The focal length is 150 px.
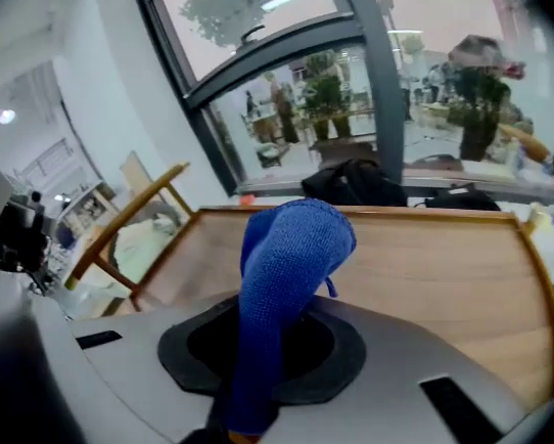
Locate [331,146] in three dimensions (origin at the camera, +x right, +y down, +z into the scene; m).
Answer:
(0.263, -0.352, 0.672)

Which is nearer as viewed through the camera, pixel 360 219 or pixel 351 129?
pixel 360 219

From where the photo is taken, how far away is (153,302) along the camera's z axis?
0.734 ft

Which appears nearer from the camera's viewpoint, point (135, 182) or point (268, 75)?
point (268, 75)

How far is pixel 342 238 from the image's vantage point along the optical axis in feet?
0.26

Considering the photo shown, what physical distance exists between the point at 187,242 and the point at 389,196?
0.66 m

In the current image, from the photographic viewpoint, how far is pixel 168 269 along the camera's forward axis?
278mm

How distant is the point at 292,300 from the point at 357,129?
0.74 metres

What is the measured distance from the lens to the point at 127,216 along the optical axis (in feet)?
0.79

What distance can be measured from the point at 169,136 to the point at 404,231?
95.1 cm

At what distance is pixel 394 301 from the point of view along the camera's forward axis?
0.13m

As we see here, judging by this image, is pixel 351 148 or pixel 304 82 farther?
pixel 351 148

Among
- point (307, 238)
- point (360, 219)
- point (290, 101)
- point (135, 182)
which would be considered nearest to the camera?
point (307, 238)

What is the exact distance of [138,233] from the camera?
685 millimetres

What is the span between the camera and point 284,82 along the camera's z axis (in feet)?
1.74

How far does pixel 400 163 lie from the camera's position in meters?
0.47

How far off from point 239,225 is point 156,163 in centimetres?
73.3

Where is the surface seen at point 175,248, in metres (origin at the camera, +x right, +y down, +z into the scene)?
(-0.240, 0.064, 0.322)

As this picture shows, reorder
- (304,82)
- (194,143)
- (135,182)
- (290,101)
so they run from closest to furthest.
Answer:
(304,82) → (290,101) → (194,143) → (135,182)

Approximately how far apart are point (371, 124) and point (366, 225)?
0.57m

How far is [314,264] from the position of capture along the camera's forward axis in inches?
2.75

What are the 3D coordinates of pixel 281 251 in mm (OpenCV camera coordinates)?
(2, 13, 70)

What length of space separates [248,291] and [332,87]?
0.73 meters
